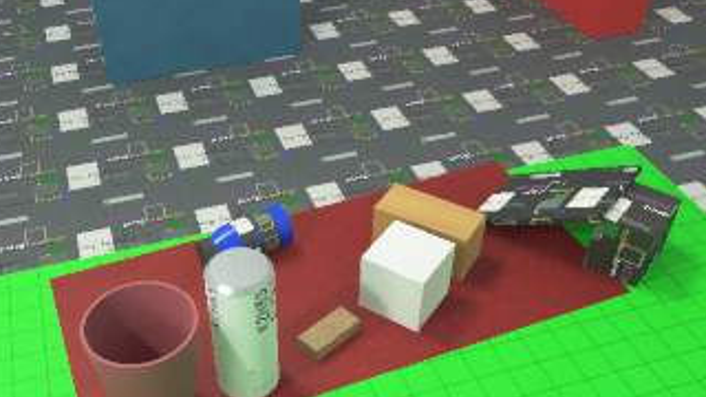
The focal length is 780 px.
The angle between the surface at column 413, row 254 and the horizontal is 0 degrees.
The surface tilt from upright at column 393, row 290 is 0 degrees.
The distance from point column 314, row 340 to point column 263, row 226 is 14.0 cm.
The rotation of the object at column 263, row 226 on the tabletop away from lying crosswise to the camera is 35 degrees.
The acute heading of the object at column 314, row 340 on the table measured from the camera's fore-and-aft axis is 42 degrees.
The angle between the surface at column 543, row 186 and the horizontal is 28 degrees.
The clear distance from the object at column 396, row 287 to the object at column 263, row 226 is 9.5 cm.
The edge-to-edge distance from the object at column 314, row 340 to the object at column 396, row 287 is 2.2 cm.
